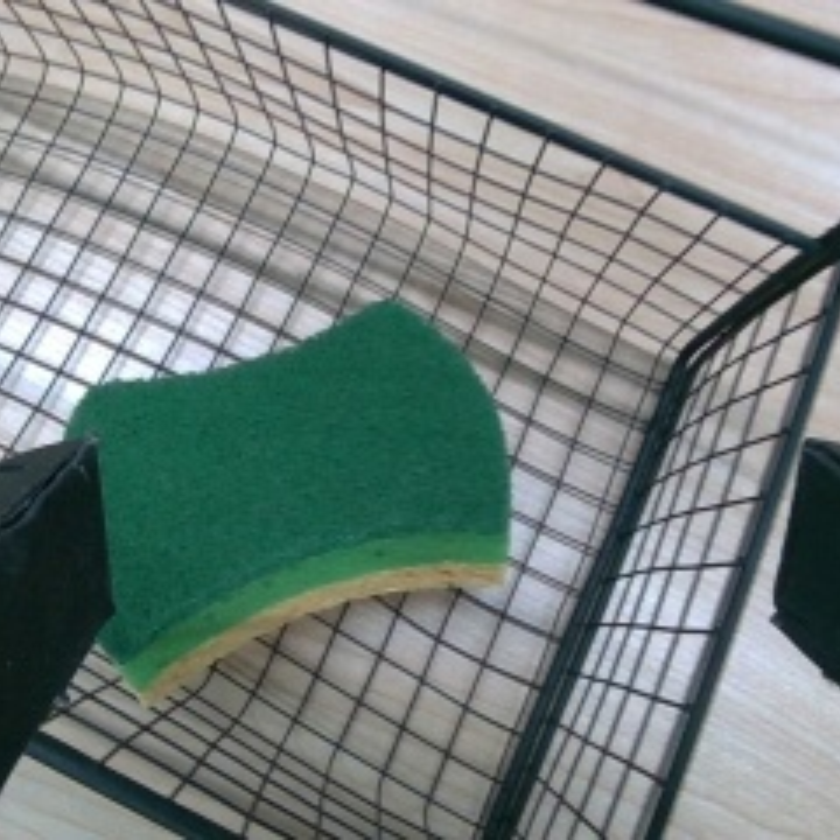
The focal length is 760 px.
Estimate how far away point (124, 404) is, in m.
0.181
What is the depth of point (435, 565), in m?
0.163
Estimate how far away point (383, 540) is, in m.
0.158
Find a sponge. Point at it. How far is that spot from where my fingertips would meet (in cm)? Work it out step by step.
Where the fingertips would meet: pixel (437, 463), depth ≈ 11.2 cm
Sponge: pixel (302, 467), depth ≈ 16.7 cm
Ahead = object depth − fingertip depth = 16.7 − 11.2 = 5.5 cm
Right of the fingertips ≈ -2.5 cm
Down from the fingertips ≈ 0.4 cm
Total distance = √(ahead² + right² + down²) = √(5.5² + (-2.5)² + 0.4²) = 6.1 cm
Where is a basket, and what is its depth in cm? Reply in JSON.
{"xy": [190, 176], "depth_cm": 23.5}
